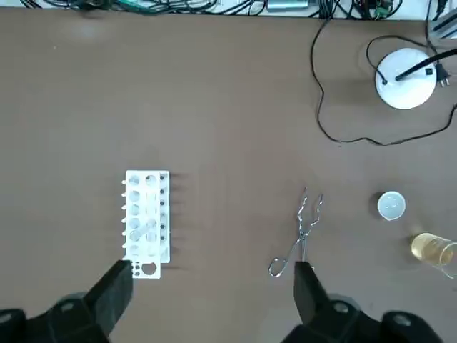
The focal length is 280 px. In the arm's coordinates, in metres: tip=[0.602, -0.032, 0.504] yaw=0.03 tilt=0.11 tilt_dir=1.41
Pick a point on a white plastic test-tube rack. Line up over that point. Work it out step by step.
White plastic test-tube rack: pixel (147, 224)
Where the gripper would land: (225, 193)
Offset right in the picture ≈ -0.158 m
Offset up in the picture ≈ -0.054 m
Picture right, in the arm's axes = (cos(yaw), sin(yaw)) = (cos(0.03), sin(0.03)) = (1.000, 0.030)
Picture up, in the arm's axes = (-sin(yaw), cos(yaw)) = (-0.030, 1.000)
Move = offset right · picture right + offset up · picture up = -0.158 · (1.000, 0.030) + (-0.054) · (-0.030, 1.000) = (-0.156, -0.059) m
New position = tip + move = (0.602, -0.032) + (-0.156, -0.059) = (0.446, -0.091) m
Distance to move = √((-0.156)² + (-0.059)²) = 0.167 m
Lined up before moving (within 0.02 m)? 0.167 ≥ 0.02, so no
